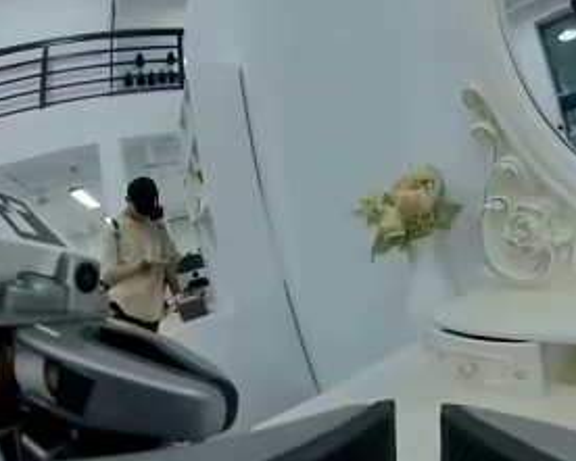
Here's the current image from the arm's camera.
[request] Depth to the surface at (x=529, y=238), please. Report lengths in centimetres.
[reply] approx. 33.1 cm
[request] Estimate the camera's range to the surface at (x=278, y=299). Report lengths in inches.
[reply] approx. 60.0 in
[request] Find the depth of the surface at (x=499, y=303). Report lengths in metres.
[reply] approx. 0.362 m
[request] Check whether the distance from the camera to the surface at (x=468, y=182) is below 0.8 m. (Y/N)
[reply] Y
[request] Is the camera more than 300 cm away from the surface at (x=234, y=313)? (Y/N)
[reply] N
